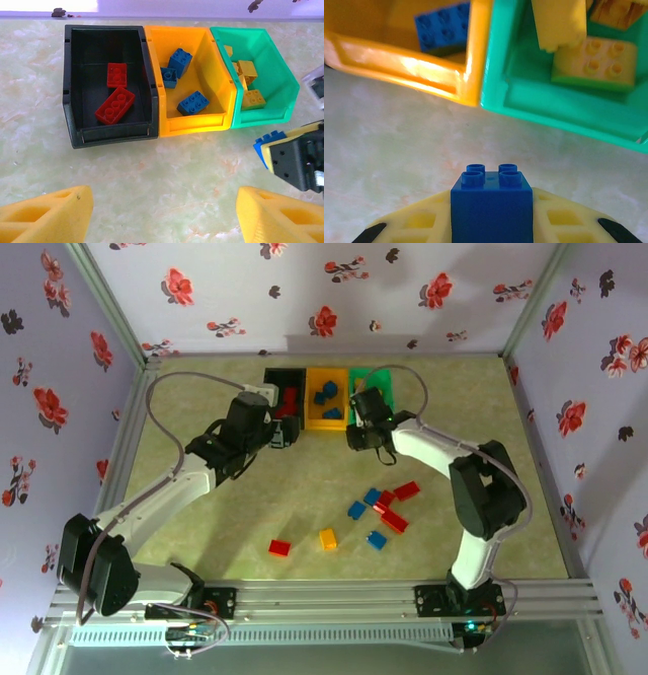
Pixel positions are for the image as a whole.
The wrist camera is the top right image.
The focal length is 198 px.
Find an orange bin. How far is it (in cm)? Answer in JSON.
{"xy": [400, 61], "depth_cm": 13.2}
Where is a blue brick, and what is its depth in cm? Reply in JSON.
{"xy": [491, 202], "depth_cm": 7.5}
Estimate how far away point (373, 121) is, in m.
0.17
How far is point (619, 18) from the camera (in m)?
0.15
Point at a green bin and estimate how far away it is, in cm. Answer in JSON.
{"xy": [526, 101], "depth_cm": 12.5}
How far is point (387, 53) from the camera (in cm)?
13.1
